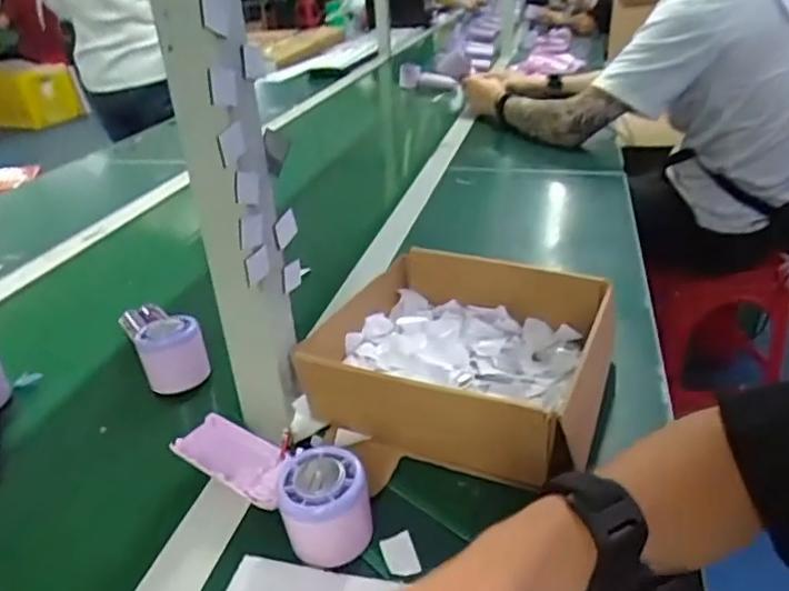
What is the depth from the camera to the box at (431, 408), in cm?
54.7
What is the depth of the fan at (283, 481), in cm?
43.7
